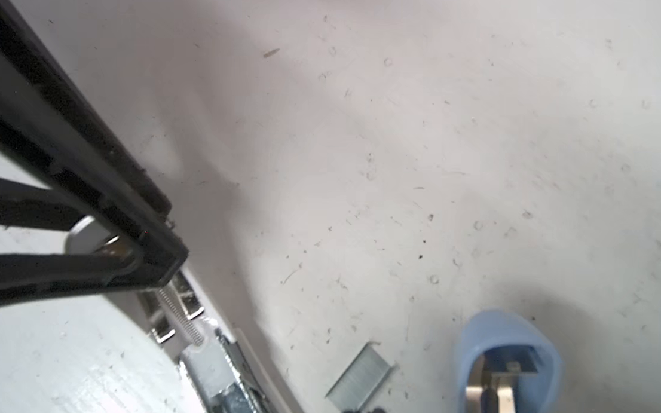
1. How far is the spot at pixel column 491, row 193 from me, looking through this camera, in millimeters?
168 mm
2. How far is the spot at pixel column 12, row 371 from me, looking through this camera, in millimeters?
165 mm
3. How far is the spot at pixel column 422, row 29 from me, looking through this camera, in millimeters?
194 mm
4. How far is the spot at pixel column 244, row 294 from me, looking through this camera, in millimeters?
165 mm
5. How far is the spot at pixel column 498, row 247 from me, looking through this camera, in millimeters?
162 mm
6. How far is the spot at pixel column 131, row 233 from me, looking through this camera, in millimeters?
116 mm
